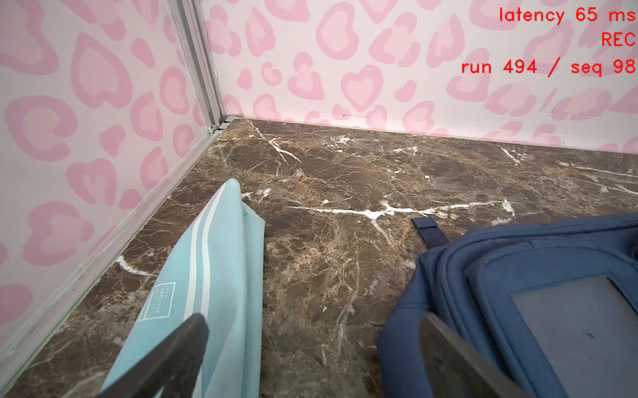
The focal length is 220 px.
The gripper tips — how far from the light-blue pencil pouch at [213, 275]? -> 3.3 in
